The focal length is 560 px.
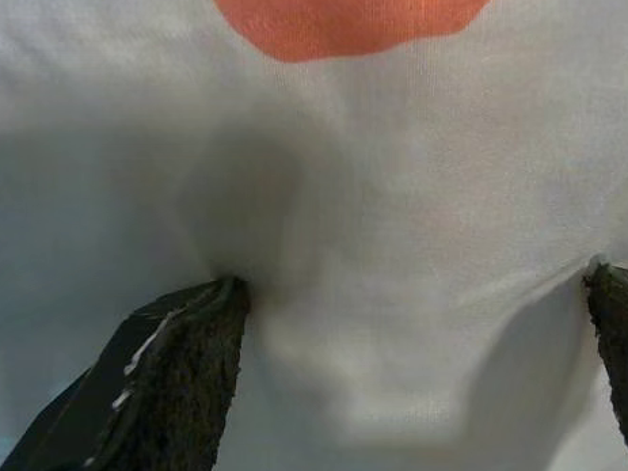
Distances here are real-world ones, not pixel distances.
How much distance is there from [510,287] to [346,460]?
2.41 inches

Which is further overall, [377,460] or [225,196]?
[377,460]

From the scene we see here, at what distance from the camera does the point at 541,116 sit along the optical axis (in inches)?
3.19

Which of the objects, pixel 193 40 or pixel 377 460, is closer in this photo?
pixel 193 40

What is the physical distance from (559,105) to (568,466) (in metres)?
0.093

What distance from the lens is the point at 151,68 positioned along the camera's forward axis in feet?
0.271

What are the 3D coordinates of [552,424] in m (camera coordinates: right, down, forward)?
(0.055, 0.043, 0.120)

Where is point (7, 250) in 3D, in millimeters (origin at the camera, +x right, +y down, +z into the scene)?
(-52, 3, 100)

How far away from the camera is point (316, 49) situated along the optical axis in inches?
3.07

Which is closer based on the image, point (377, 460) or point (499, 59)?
point (499, 59)

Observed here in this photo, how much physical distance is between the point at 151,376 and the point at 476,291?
0.059m

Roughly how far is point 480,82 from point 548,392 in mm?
73

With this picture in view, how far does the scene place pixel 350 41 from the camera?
0.248 feet

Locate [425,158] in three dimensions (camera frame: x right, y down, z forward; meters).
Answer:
(0.018, -0.012, 0.084)

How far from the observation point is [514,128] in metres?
0.082

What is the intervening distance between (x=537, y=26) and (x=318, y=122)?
34 millimetres

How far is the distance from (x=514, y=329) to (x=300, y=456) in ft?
0.198

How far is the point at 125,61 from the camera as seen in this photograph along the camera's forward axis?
3.23 inches

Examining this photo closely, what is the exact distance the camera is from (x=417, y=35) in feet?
0.242

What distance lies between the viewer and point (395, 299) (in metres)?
0.101

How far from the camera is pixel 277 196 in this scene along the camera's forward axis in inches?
3.64
